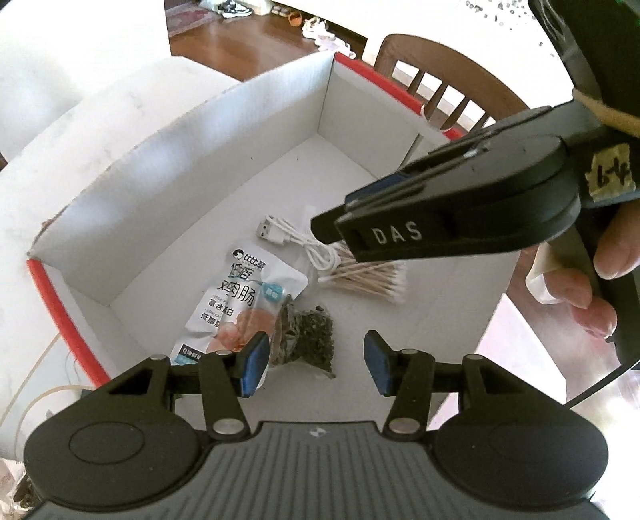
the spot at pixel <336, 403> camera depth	0.208 m
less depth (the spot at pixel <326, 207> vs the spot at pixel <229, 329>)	The spot at pixel <229, 329>
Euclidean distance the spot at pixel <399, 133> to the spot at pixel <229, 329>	0.206 m
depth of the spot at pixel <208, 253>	0.233 m
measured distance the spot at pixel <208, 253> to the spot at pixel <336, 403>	0.156 m
